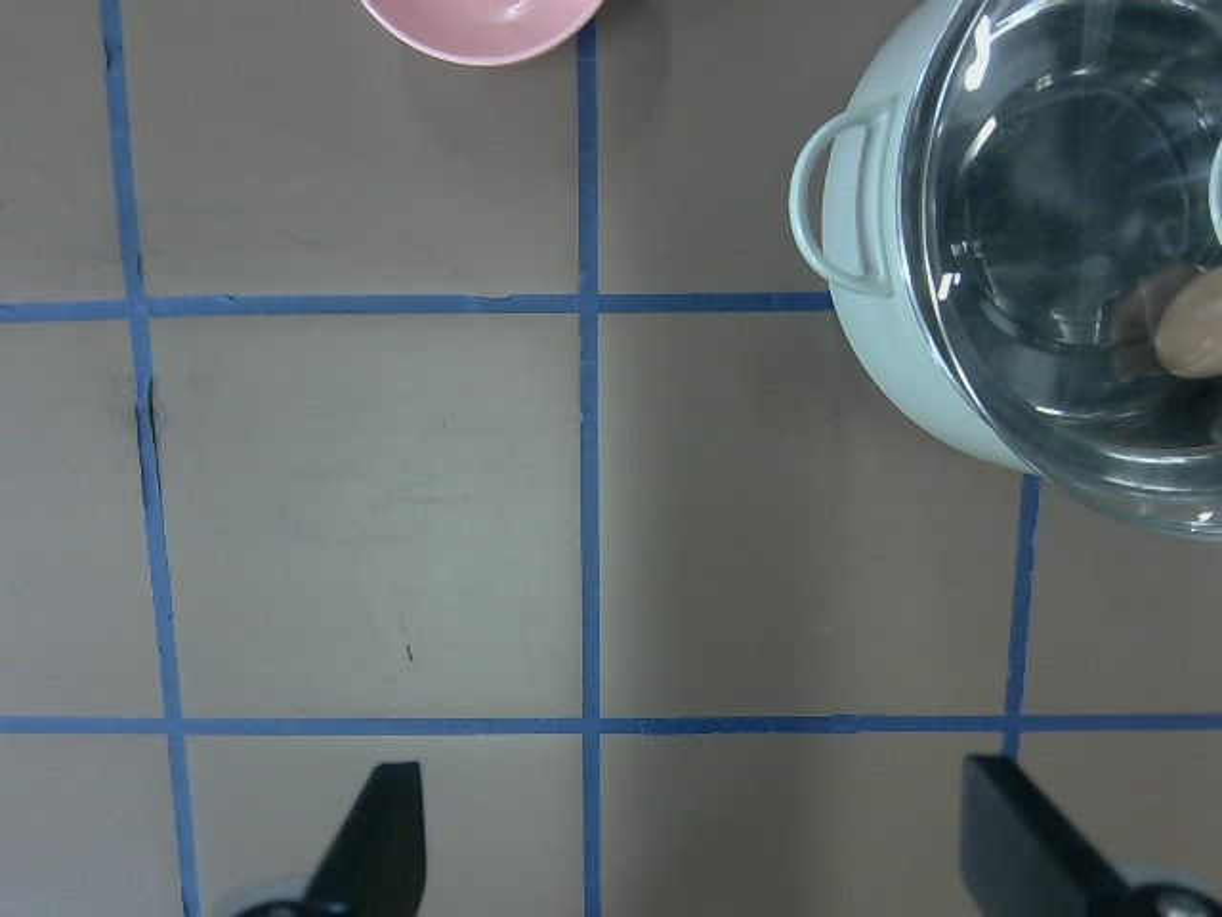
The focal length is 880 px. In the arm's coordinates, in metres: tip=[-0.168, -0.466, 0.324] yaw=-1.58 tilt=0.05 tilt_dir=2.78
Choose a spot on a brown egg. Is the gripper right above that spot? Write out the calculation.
Brown egg: at (1190, 325)
Where the gripper would land: (649, 475)
Error right in the image ~ 0.242 m
Error up in the image ~ 0.080 m
Image right, in the arm's axes = (cos(yaw), sin(yaw)) = (cos(-1.58), sin(-1.58)) = (-0.009, -1.000)
Image up, in the arm's axes = (-sin(yaw), cos(yaw)) = (1.000, -0.009)
Move = error right * image right + error up * image up = 0.242 * (-0.009, -1.000) + 0.080 * (1.000, -0.009) = (0.078, -0.243) m
New position = tip + move = (-0.168, -0.466) + (0.078, -0.243) = (-0.090, -0.709) m
Distance to move = sqrt(0.078**2 + (-0.243)**2) = 0.255 m
Lined up (within 0.02 m)? 0.255 >= 0.02, so no
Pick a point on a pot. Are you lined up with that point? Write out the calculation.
Pot: at (1024, 182)
Where the gripper would land: (649, 475)
Error right in the image ~ 0.175 m
Error up in the image ~ 0.147 m
Image right, in the arm's axes = (cos(yaw), sin(yaw)) = (cos(-1.58), sin(-1.58)) = (-0.009, -1.000)
Image up, in the arm's axes = (-sin(yaw), cos(yaw)) = (1.000, -0.009)
Move = error right * image right + error up * image up = 0.175 * (-0.009, -1.000) + 0.147 * (1.000, -0.009) = (0.145, -0.176) m
New position = tip + move = (-0.168, -0.466) + (0.145, -0.176) = (-0.023, -0.642) m
Distance to move = sqrt(0.145**2 + (-0.176)**2) = 0.228 m
Lined up (within 0.02 m)? 0.228 >= 0.02, so no
